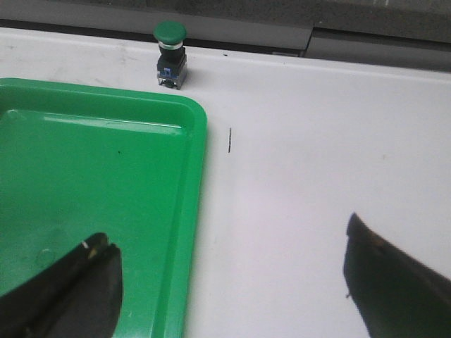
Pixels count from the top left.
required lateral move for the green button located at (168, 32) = left
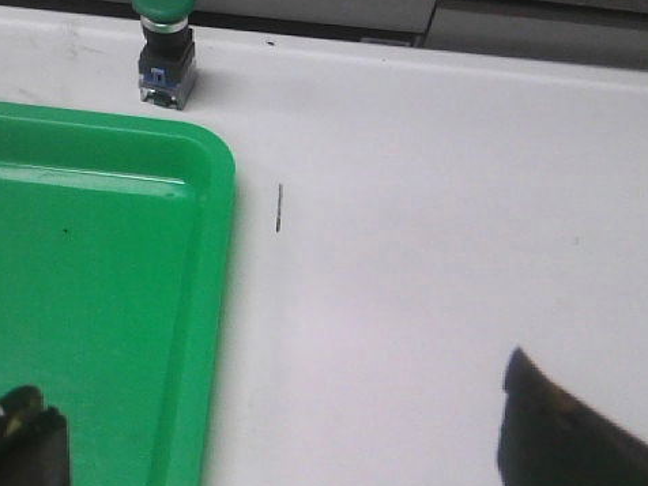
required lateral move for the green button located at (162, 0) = left
